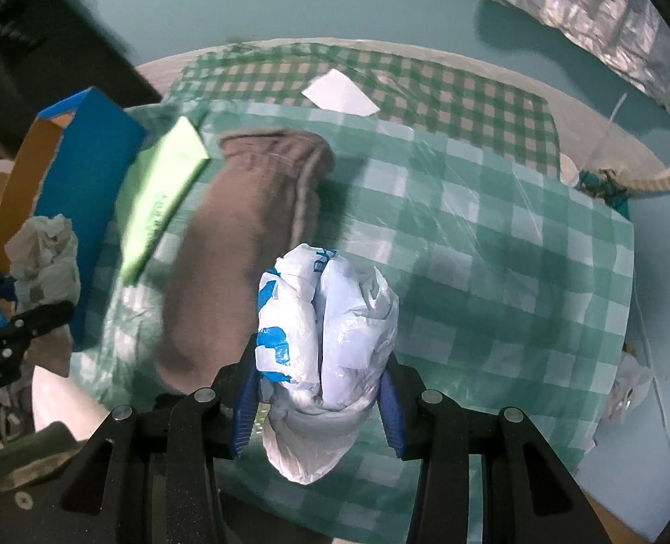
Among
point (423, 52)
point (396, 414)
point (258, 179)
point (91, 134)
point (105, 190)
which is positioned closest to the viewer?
point (396, 414)

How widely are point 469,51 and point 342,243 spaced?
0.720m

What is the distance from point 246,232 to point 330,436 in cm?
12.6

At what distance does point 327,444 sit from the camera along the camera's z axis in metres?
0.101

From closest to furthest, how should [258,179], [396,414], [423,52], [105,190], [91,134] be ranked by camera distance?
[396,414] → [258,179] → [91,134] → [105,190] → [423,52]

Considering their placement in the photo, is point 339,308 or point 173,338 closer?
point 339,308

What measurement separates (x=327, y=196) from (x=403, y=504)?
0.926 feet

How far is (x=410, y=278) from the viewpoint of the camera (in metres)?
0.217

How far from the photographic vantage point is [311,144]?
0.605ft

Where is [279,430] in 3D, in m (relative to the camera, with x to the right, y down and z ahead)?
(-0.021, 0.063, 0.099)

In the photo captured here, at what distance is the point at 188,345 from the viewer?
0.567ft

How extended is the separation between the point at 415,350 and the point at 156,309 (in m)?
0.240

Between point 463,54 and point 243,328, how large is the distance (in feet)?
2.705

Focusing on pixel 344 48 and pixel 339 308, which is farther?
pixel 344 48

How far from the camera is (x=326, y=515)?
188 millimetres

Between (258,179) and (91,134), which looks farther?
(91,134)

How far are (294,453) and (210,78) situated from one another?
99.3cm

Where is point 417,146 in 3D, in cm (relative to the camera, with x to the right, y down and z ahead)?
(7.6, -11.3, 23.2)

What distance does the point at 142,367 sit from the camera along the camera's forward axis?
0.752ft

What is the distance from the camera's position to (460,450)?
0.176ft

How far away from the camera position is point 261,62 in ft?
2.203

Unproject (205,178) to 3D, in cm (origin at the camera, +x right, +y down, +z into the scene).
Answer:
(-12.8, -9.4, 25.3)

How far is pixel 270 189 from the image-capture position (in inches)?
6.86
